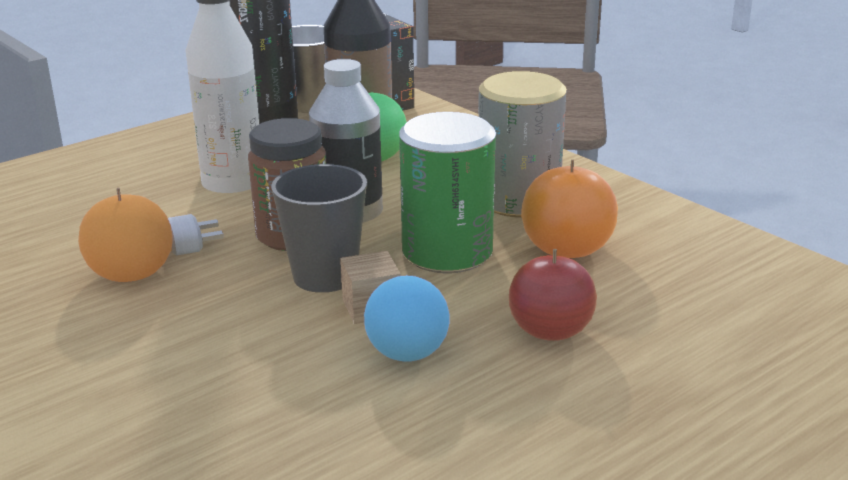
From the cup at pixel (320,223) to the point at (790,118) it is 290.6 centimeters.
Of the ball at pixel (406,318) and the can at pixel (522,132), the camera is closer to the ball.
Along the camera's viewing axis, the cup at pixel (320,223) is 77.3 centimeters out.
Measured from the camera, the point at (423,129) is 80.9 centimeters away.
In camera coordinates, the point at (509,1) has a depth of 235.4 centimeters.
The point at (780,202) has a depth from the camera of 283.8 centimeters.
